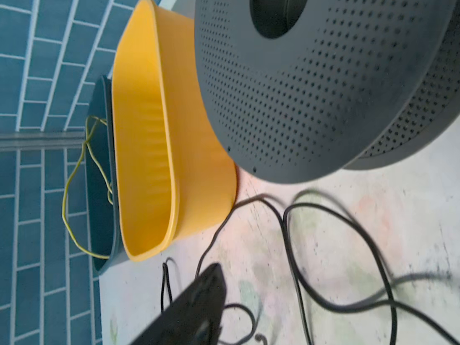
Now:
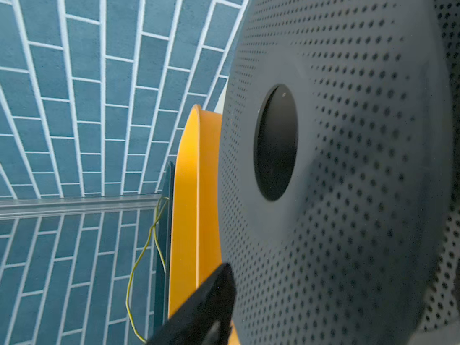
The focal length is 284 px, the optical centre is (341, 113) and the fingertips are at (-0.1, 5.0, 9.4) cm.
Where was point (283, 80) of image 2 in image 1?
out of view
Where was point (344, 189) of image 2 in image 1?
out of view
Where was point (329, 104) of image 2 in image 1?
out of view
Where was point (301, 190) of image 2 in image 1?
[320, 13]
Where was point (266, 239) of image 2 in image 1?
[271, 70]
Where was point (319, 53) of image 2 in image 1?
out of view
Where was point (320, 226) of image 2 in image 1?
[343, 33]
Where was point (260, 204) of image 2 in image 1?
[262, 45]
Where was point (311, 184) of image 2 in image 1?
[333, 5]
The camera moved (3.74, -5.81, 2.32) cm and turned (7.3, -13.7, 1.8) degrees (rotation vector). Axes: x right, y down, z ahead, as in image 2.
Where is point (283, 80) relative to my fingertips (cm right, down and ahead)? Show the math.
In image 1: out of view, so can't triangulate
Depth by eye ~ 14.1 cm
Right of the camera = (x - centre x) * depth / focal length = (283 - 341) * 14.1 / 284 = -2.9 cm
Down from the camera = (y - centre y) * depth / focal length = (80 - 113) * 14.1 / 284 = -1.6 cm
From the fingertips = (right, down, depth) - fingertips = (-2.9, -1.6, 14.1) - (-0.1, 5.0, 9.4) = (-2.8, -6.6, 4.7) cm
Would closing now pinch that exact spot? no
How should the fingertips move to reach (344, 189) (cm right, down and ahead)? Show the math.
In image 1: out of view, so can't triangulate
Depth by eye ~ 8.9 cm
Right of the camera ~ 0.1 cm
Down from the camera ~ 2.2 cm
From the fingertips = (right, down, depth) - fingertips = (0.1, 2.2, 8.9) - (-0.1, 5.0, 9.4) = (0.2, -2.8, -0.5) cm
Would closing now pinch that exact spot? no
